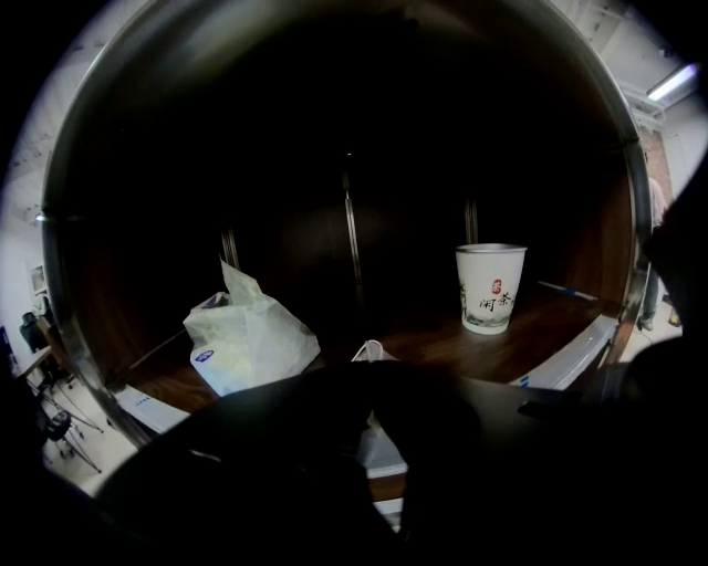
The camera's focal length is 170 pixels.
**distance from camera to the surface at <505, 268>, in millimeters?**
129 millimeters

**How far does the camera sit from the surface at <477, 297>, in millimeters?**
154 millimeters

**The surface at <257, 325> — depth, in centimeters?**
12.1 centimeters

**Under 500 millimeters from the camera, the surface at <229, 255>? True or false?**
true

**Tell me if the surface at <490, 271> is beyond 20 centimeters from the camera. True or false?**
false

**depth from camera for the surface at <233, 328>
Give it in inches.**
4.6 inches

